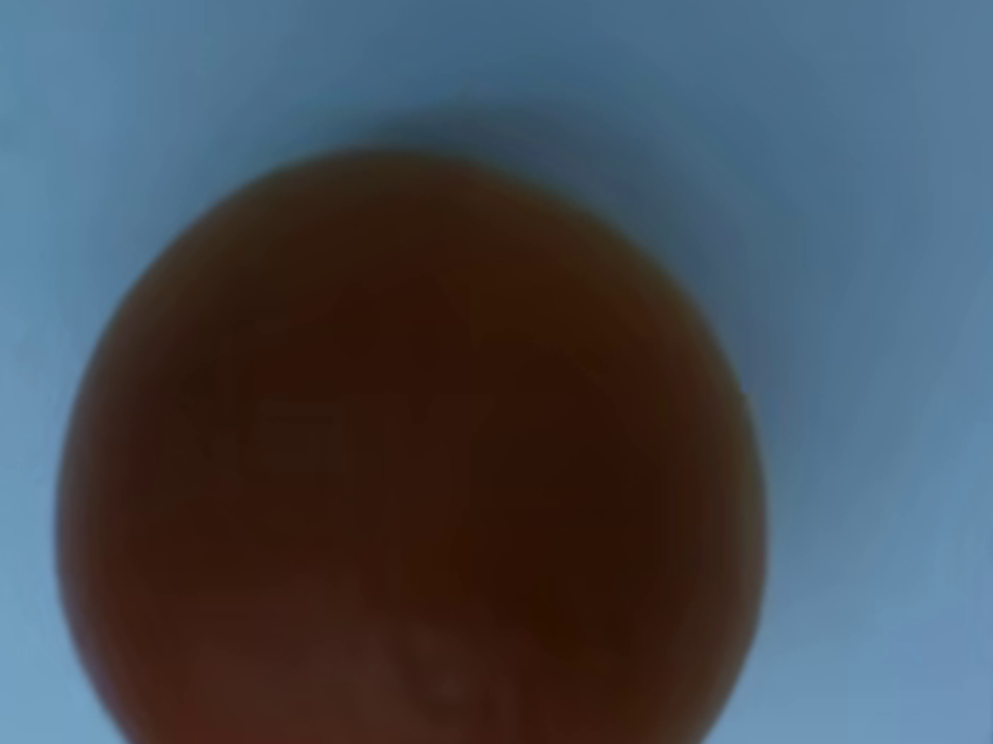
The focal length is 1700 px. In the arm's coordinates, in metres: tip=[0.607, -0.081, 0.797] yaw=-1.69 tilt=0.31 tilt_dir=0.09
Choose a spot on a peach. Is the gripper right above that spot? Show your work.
Peach: pixel (417, 490)
Spot straight below the gripper: (355, 544)
Offset right in the image: about 0.005 m
Offset up in the image: about 0.004 m
Image right, in the arm's axes = (cos(yaw), sin(yaw)) = (cos(-1.69), sin(-1.69)) = (-0.119, -0.993)
Image up, in the arm's axes = (-sin(yaw), cos(yaw)) = (0.993, -0.119)
Move = offset right * image right + offset up * image up = 0.005 * (-0.119, -0.993) + 0.004 * (0.993, -0.119) = (0.003, -0.005) m
Target = tip + move = (0.607, -0.081) + (0.003, -0.005) = (0.610, -0.086) m
Length of the move = sqrt(0.003^2 + (-0.005)^2) = 0.006 m
Lined up (within 0.02 m)? 0.006 < 0.02, so yes
